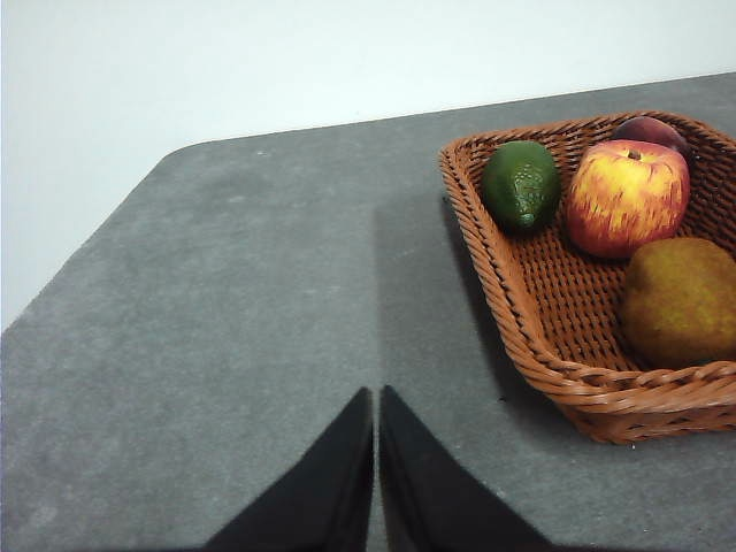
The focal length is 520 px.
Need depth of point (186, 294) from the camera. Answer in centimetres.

roughly 39.1 cm

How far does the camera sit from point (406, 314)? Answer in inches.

roughly 13.3 in

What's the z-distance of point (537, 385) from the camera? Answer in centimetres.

roughly 20.0 cm

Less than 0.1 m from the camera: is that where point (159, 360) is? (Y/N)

N

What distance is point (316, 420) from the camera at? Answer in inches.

roughly 10.8 in

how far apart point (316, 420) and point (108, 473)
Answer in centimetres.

roughly 10.5 cm

